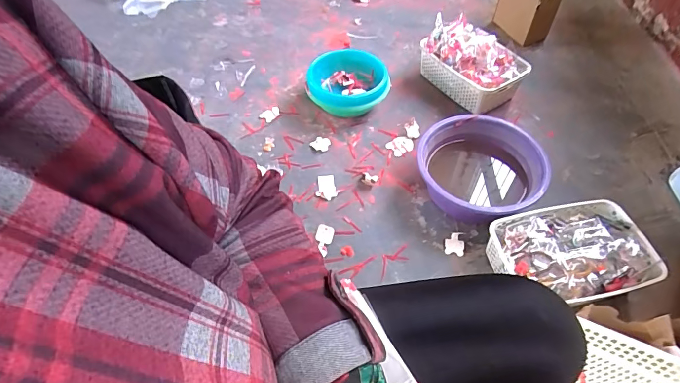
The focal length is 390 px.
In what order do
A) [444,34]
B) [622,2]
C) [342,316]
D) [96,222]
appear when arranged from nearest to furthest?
[96,222]
[342,316]
[444,34]
[622,2]

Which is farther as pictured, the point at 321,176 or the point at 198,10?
the point at 198,10

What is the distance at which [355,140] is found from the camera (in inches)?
43.23

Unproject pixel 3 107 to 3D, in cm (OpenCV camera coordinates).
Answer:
(-11.7, -2.9, 13.6)

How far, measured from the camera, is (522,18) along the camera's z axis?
1384 mm

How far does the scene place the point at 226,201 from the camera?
10.59 inches

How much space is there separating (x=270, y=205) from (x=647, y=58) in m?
1.51

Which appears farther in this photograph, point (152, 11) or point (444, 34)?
point (152, 11)

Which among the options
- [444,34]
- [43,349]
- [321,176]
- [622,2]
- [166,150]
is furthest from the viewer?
[622,2]

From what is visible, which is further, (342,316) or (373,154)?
(373,154)

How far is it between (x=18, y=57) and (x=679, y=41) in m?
1.66

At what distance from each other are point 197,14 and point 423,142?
118.3 centimetres

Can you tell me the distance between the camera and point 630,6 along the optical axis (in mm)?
1431

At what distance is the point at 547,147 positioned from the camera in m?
1.07

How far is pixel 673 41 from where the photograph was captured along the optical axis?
1.25 meters

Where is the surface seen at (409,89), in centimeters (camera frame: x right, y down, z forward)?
(21.4, -31.4, 120.9)

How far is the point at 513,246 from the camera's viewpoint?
2.593ft

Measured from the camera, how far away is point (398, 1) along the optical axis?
5.232 ft

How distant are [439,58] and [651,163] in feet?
2.03

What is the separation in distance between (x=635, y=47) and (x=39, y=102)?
1711 mm

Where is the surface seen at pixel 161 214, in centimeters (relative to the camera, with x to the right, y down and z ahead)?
(-8.2, 1.1, 18.0)

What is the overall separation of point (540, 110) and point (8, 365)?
125.6cm

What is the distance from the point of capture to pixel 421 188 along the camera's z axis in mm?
990
